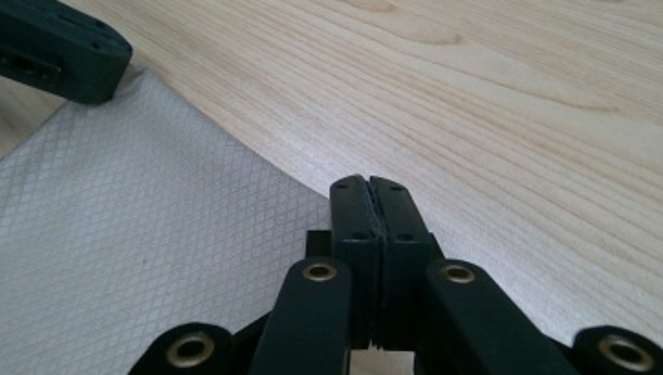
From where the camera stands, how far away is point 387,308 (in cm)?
7.7

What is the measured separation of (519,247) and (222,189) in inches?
3.84

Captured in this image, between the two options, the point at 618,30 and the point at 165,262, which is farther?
the point at 618,30

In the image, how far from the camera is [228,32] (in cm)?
17.4

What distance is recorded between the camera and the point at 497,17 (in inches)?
6.82

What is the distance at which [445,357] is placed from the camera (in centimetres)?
6.6

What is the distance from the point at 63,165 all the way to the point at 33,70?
0.105 ft

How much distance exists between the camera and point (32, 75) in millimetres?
132

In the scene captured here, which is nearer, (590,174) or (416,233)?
(416,233)

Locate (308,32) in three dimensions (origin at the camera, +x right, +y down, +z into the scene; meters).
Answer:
(-0.010, -0.067, 0.173)

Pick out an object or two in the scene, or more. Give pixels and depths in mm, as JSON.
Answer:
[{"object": "cloth", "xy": [129, 244], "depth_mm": 126}]

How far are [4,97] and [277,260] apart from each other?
0.142 m

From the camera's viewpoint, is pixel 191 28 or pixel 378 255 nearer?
pixel 378 255

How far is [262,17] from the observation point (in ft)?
0.584

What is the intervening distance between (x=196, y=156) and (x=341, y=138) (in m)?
0.052

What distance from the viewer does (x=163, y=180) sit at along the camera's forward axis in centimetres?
13.6

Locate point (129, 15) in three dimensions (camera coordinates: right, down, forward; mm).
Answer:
(-92, -78, 182)

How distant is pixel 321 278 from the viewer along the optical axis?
0.069 meters
